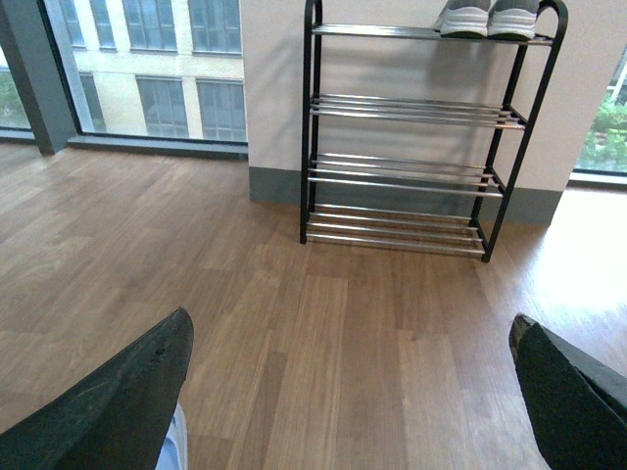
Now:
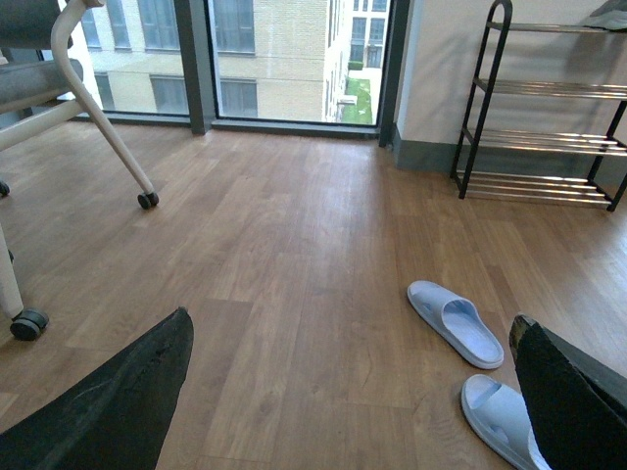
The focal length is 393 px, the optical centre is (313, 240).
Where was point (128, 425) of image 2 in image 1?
on the gripper
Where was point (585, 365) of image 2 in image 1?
on the gripper
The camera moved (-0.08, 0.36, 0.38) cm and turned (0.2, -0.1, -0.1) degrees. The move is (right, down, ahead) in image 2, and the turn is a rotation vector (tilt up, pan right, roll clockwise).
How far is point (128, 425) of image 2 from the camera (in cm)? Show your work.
Same point in image 1: it moves with the camera, so can't triangulate
Depth: about 7.2 cm
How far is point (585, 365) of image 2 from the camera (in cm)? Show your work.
Same point in image 1: it moves with the camera, so can't triangulate
Depth: about 7.8 cm
